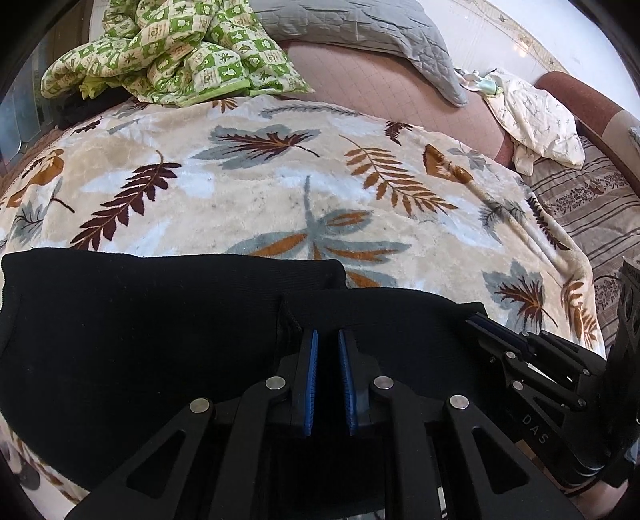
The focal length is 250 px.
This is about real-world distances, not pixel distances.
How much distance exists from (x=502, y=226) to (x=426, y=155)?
0.18 metres

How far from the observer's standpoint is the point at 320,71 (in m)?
0.46

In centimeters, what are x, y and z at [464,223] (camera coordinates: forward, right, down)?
(26.5, 17.4, -5.7)

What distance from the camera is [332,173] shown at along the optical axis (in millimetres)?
256

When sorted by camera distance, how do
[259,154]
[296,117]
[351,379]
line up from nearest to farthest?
1. [351,379]
2. [259,154]
3. [296,117]

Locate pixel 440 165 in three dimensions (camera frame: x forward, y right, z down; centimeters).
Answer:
(36.4, 20.2, -18.0)

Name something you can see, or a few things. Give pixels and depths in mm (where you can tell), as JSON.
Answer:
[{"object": "leaf-patterned blanket", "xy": [260, 192], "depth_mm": 213}, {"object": "white printed cloth", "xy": [536, 116]}, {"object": "striped sheet", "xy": [591, 208]}, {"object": "grey quilted cover", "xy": [360, 28]}, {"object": "green checked quilt", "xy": [172, 52]}]

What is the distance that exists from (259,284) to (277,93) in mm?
434

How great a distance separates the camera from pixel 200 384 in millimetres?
106

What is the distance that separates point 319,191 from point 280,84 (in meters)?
0.32

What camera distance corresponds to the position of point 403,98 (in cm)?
46.0

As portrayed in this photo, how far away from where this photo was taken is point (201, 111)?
291 millimetres

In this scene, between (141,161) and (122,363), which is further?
(141,161)

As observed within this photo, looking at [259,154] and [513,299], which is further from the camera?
[259,154]

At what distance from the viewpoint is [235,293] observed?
132 mm

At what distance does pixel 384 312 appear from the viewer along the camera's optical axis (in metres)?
0.14

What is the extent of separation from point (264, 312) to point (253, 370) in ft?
0.11

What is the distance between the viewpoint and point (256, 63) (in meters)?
0.34
